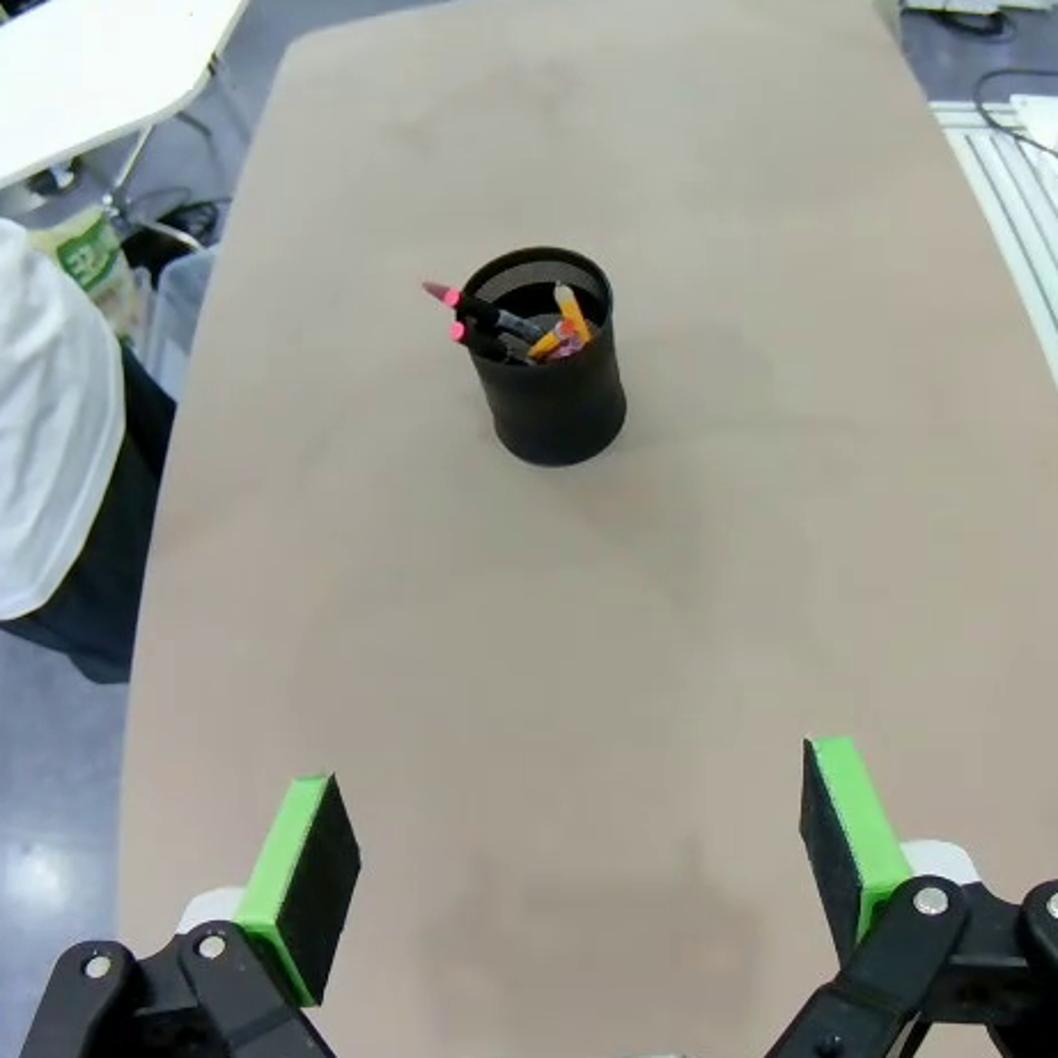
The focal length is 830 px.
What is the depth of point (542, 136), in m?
0.62
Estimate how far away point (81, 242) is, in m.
1.50
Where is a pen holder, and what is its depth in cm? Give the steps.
Pixel: (556, 409)
Edges: (531, 248), (559, 464)
Apparent span = √((559 − 531)² + (464 − 248)²) = 218 px
Real span ≈ 12.5 cm
Distance from the camera = focal length × real span ÷ apparent span = 830 × 12.5 ÷ 218 = 47.6 cm
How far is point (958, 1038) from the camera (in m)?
0.33
